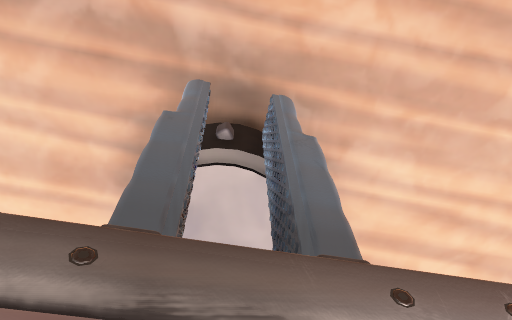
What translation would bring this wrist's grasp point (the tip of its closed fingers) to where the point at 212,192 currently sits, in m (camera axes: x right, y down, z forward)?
(-0.013, 0.042, 0.004)

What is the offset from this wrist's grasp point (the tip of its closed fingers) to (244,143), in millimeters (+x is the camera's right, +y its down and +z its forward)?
(3, 17, 6)

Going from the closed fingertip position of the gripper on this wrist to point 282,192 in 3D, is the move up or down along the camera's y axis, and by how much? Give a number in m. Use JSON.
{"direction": "down", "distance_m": 0.036}

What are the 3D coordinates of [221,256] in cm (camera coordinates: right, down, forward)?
(-0.7, 1.8, 7.7)

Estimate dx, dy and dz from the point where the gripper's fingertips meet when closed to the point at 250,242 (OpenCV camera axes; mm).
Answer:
(6, 71, 19)

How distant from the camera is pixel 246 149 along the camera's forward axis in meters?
0.207

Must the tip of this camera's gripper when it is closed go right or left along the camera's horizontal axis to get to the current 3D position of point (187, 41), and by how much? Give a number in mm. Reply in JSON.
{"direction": "left", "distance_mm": 28}

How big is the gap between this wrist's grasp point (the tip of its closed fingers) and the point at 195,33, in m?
0.049

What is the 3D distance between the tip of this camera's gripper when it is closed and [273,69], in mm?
38

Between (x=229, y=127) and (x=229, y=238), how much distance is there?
0.201 feet

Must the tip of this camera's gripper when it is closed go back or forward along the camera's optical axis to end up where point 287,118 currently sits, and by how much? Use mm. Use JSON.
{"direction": "back", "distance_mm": 31}

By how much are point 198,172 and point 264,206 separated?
1.55 inches

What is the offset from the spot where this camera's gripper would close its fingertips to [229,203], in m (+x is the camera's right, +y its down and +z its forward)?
(-0.005, 0.048, 0.008)

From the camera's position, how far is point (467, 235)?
0.923 feet

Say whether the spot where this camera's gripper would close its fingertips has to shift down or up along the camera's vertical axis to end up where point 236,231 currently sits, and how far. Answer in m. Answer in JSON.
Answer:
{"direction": "down", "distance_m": 0.065}

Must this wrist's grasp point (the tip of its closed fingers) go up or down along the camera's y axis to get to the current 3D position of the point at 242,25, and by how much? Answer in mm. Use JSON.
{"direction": "up", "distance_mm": 46}

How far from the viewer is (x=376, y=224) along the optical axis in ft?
0.905

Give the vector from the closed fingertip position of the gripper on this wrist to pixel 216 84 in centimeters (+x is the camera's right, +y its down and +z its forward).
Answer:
(-1.3, -1.7, 2.4)

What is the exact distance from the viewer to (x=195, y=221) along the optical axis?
0.718 ft

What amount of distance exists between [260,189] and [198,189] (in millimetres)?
32
